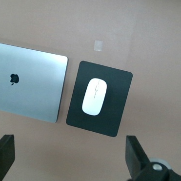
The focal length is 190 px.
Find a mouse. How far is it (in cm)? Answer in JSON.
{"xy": [93, 96], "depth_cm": 57.6}
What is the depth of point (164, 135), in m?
0.568
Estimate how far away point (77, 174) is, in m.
0.602
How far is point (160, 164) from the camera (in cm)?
10.6
